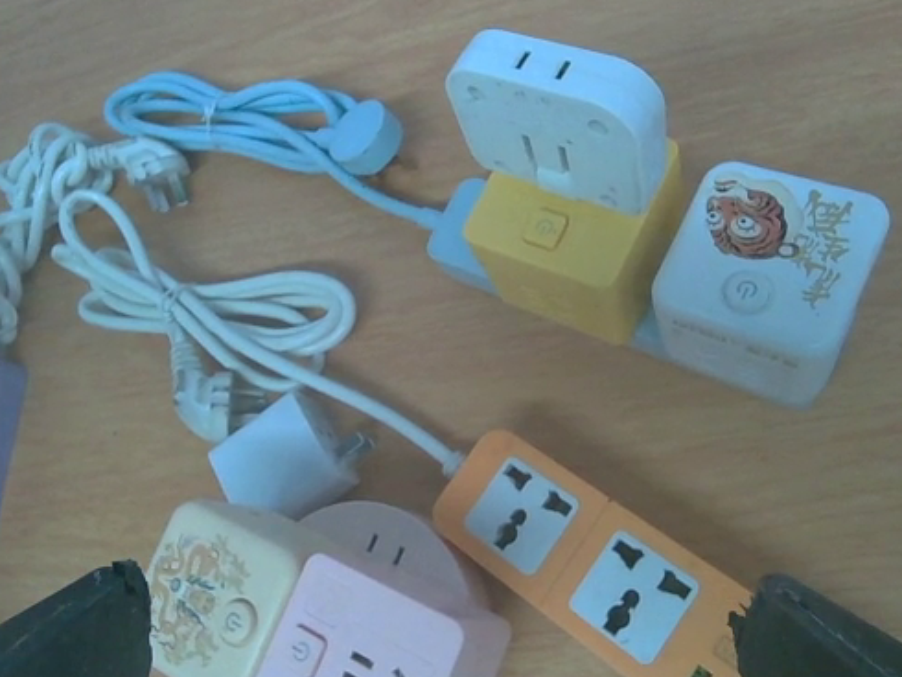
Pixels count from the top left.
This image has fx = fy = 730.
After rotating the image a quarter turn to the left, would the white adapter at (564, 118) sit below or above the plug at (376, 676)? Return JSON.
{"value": "above"}

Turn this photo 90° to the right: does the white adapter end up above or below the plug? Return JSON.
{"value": "below"}

